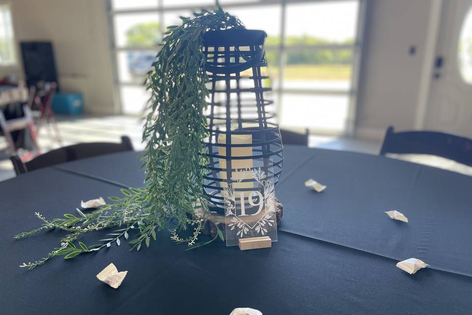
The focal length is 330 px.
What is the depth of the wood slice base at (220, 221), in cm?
80.2
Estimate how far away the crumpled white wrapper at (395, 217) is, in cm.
90.7
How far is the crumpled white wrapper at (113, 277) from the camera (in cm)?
65.3
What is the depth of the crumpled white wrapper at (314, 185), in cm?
111.2
